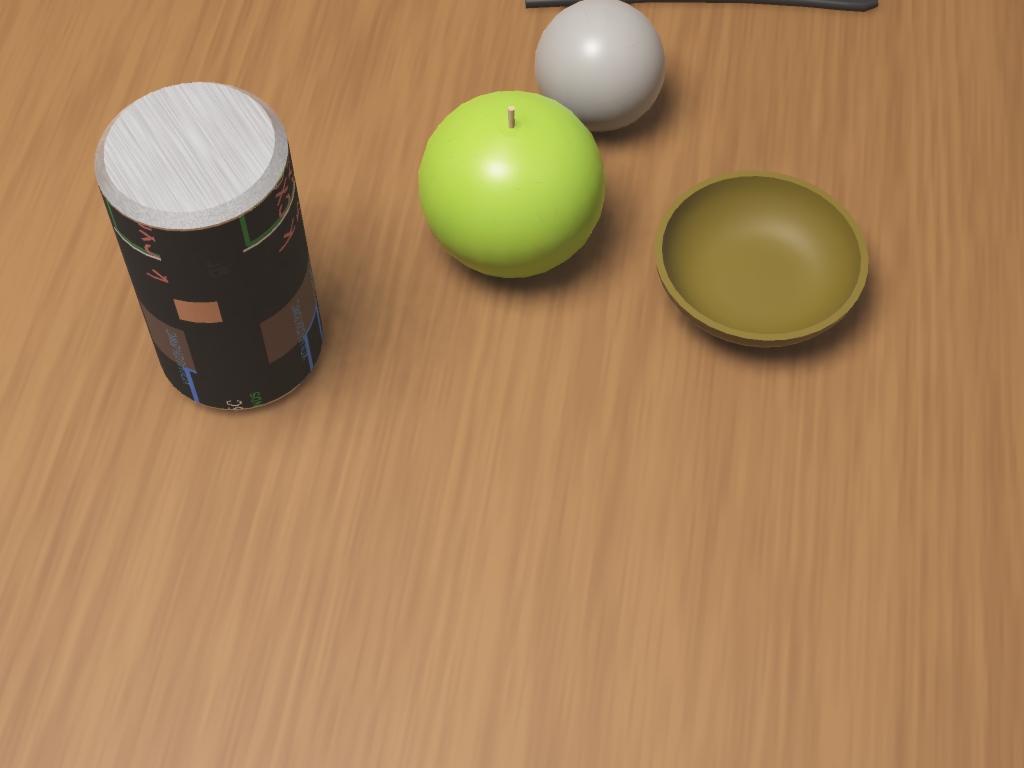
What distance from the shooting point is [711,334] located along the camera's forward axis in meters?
0.62

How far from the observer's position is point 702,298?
64.5cm

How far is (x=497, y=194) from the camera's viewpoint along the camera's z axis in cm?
60.3

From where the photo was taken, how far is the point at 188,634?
0.57 metres

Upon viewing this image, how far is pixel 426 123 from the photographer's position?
703 mm

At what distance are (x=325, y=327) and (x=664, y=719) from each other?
0.695 feet

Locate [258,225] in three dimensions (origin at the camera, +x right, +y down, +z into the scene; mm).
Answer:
(-86, -54, 536)

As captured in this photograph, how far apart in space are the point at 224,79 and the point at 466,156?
16.6 cm

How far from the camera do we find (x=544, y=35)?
0.67m

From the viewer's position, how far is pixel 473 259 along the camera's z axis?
625mm

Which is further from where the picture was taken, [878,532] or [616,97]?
[616,97]

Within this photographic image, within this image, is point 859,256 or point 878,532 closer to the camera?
point 878,532

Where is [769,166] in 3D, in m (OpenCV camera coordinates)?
(0.113, -0.095, 0.689)

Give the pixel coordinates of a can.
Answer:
[213, 241]

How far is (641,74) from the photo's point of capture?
66.2 cm

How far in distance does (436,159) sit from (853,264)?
17.4 centimetres

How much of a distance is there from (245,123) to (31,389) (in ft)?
0.53
